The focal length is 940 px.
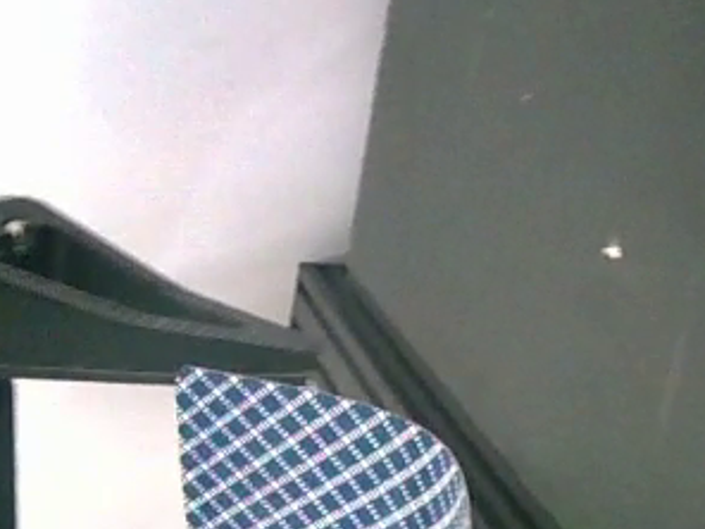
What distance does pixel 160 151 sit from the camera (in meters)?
0.60

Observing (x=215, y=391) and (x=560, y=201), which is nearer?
(x=215, y=391)

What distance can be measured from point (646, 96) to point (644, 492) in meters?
0.14

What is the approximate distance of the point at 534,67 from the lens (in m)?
0.39

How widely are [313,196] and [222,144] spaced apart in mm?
72

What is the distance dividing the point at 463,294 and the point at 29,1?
11.64 inches

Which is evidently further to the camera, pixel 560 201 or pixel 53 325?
pixel 560 201

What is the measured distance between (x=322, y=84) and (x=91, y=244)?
435mm

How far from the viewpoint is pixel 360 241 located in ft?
1.85

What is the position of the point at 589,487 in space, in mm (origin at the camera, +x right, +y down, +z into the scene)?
(89, 83, 338)

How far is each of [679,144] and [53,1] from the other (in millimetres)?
381

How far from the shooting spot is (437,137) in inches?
18.43

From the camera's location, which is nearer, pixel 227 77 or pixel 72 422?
pixel 227 77

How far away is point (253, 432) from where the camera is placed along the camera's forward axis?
0.385 ft

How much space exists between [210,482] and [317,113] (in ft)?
1.70

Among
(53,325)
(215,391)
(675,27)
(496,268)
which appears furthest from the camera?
(496,268)

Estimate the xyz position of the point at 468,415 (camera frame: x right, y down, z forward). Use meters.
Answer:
(0.054, 0.071, 0.430)

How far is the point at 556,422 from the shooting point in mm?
361

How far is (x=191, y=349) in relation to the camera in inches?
6.44

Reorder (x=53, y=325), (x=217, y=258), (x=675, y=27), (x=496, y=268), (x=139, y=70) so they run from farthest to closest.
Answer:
(x=217, y=258) > (x=139, y=70) > (x=496, y=268) > (x=675, y=27) > (x=53, y=325)

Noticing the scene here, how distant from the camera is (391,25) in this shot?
52.7cm

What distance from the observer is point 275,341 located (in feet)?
0.56

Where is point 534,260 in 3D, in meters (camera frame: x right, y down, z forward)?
(0.075, -0.001, 0.379)
